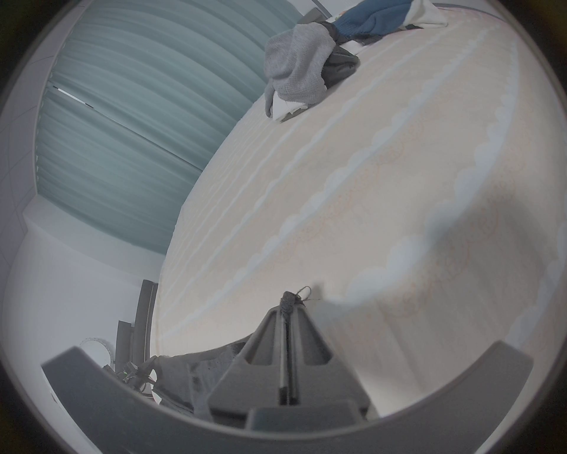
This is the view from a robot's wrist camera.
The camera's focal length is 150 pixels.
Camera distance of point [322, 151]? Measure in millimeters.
about 148 mm
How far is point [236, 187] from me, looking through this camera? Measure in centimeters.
about 29.1 cm
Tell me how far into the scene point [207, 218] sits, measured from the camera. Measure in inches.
about 14.4 in
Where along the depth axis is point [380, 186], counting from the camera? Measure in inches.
about 3.7 in
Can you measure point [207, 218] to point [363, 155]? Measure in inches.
about 14.4 in
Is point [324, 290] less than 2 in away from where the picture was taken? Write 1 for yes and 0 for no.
0
